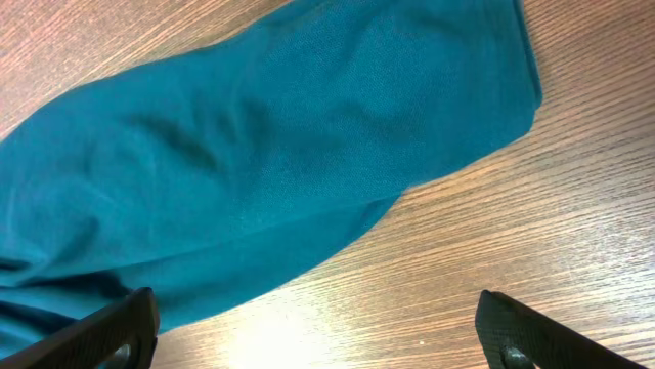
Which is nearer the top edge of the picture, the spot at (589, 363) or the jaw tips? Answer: The jaw tips are closer to the top edge than the spot at (589, 363).
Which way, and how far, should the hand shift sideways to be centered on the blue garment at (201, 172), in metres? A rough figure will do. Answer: 0.08 m to the left, roughly.
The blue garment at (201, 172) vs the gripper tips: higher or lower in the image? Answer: In the image, the blue garment at (201, 172) appears higher than the gripper tips.
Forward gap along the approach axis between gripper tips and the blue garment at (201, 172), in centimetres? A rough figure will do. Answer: Estimated 13 cm.
